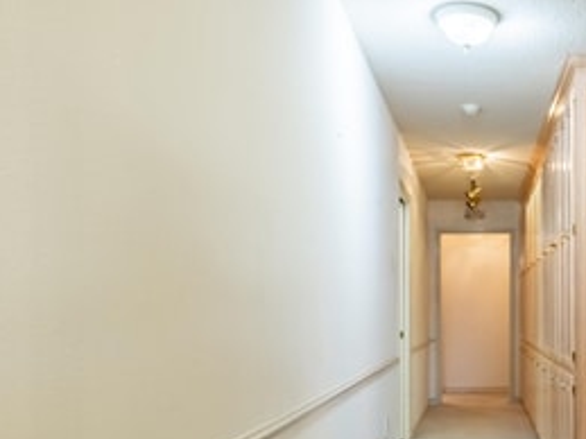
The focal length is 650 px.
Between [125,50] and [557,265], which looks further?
[557,265]

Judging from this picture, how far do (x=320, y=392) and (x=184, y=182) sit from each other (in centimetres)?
137

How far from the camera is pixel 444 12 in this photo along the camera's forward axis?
3042mm

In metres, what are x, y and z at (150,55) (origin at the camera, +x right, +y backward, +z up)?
(-0.26, -1.41, 0.32)

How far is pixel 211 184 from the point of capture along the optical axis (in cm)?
167

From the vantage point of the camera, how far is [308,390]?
2443mm

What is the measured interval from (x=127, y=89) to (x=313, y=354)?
1475 millimetres

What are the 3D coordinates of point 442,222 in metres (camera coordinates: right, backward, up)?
(2.00, -8.42, -0.04)

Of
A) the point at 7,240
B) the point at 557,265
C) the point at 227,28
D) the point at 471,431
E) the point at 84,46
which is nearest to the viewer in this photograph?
the point at 7,240

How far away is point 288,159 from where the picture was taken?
226 centimetres

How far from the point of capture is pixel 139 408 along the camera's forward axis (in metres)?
1.32

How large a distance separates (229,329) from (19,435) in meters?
0.76

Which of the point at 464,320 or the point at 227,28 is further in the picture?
the point at 464,320

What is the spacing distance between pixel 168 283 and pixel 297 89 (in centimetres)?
116

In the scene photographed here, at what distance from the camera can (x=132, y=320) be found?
4.30ft

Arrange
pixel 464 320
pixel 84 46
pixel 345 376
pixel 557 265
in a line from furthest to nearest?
pixel 464 320 → pixel 557 265 → pixel 345 376 → pixel 84 46

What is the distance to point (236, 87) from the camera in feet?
6.01

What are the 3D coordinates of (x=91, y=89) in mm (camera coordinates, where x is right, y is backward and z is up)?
(-319, -1213, 214)

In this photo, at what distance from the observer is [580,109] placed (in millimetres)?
3675

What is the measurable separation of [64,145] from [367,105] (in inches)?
112

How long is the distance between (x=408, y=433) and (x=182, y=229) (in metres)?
5.03

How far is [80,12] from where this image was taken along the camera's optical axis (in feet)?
3.91
